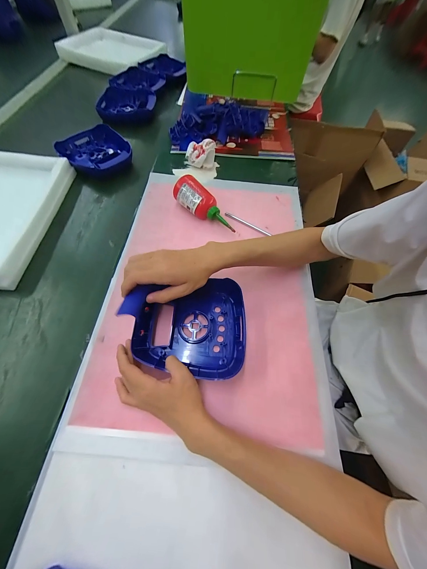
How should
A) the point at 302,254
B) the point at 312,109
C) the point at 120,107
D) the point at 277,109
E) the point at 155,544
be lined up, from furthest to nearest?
the point at 312,109 > the point at 277,109 > the point at 120,107 > the point at 302,254 > the point at 155,544

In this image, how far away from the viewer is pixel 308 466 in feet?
0.86

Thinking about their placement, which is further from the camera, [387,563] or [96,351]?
[96,351]

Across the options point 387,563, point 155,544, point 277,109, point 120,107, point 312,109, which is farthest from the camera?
point 312,109

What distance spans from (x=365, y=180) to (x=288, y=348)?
1398 millimetres

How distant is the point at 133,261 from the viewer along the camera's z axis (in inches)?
11.58

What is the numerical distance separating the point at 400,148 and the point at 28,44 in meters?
2.07

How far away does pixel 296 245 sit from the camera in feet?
1.20

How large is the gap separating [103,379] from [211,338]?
18.1cm

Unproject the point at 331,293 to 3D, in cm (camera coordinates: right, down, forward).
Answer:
(63.0, 4.6, 110.5)

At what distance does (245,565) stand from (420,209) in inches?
18.98

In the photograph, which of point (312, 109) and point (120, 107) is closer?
point (120, 107)

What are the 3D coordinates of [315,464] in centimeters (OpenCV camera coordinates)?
(13.2, 23.3, 26.6)

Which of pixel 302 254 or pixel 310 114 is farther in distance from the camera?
pixel 310 114

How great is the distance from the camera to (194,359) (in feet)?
1.11

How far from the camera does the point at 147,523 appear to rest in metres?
0.26

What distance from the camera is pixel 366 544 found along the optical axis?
0.21 meters

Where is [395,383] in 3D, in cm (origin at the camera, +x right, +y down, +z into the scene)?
(27.2, 14.7, 30.8)

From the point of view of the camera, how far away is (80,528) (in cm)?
25.1

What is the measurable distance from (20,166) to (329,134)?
48.21 inches

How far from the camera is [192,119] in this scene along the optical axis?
612 millimetres

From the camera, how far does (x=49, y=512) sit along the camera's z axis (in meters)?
0.25

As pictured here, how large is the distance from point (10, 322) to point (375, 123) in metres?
1.95
